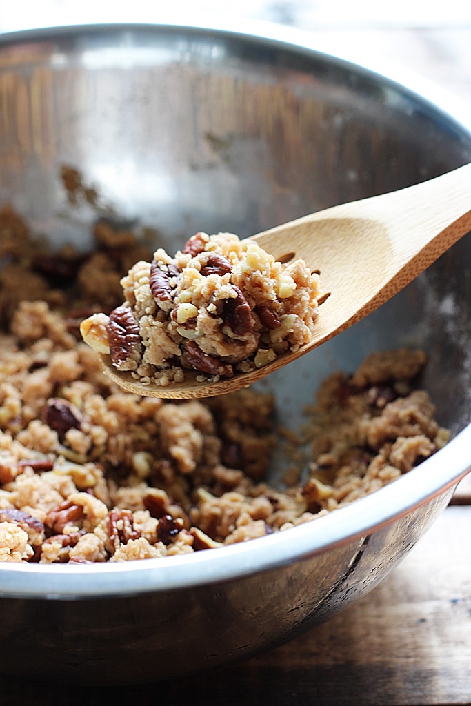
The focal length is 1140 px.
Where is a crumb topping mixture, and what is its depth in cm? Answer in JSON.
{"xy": [205, 311], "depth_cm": 30.6}
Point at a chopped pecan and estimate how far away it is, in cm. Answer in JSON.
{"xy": [123, 339], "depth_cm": 32.5}
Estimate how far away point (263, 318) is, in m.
0.312
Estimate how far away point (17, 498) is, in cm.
33.6
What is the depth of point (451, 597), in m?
0.349
